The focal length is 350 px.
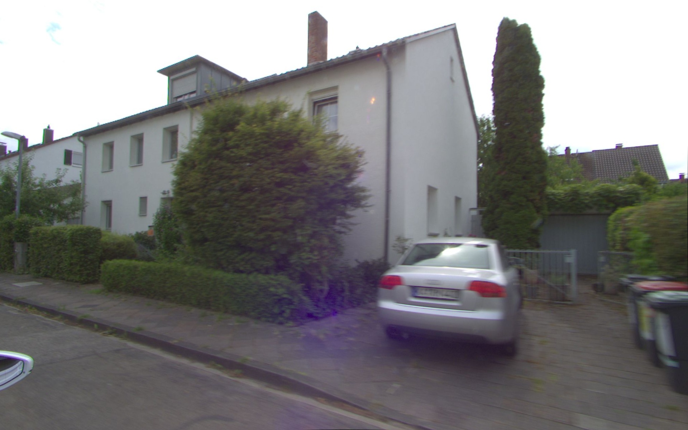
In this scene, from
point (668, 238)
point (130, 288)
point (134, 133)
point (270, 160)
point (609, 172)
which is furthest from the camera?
point (609, 172)

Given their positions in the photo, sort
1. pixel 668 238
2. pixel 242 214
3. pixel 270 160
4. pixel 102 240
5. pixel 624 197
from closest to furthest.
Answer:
1. pixel 668 238
2. pixel 242 214
3. pixel 270 160
4. pixel 102 240
5. pixel 624 197

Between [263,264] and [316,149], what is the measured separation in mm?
2210

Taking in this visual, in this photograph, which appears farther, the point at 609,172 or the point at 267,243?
the point at 609,172

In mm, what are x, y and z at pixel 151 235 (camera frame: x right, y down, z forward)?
(-7764, 560, 14160)

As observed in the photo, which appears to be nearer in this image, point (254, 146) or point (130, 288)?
point (254, 146)

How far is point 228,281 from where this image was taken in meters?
6.19

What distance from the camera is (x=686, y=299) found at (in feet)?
11.1

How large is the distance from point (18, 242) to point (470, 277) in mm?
14964

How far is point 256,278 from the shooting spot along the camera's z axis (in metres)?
5.93

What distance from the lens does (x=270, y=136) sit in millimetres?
6478

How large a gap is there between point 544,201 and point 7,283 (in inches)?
624

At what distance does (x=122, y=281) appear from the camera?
26.8 ft

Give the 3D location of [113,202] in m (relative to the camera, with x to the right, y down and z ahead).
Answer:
(-10.62, -0.82, 16.19)

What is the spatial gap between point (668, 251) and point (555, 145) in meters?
23.7

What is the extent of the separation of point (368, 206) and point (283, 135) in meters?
3.62

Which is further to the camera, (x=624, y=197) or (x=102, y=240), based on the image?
(x=624, y=197)

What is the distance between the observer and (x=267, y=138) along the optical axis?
6.37m

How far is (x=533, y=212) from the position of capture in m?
11.0

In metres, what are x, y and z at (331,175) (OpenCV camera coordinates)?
(-0.23, -0.84, 6.62)

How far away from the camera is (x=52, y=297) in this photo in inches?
302

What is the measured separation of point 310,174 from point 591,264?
461 inches

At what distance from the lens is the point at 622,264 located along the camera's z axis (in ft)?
27.8
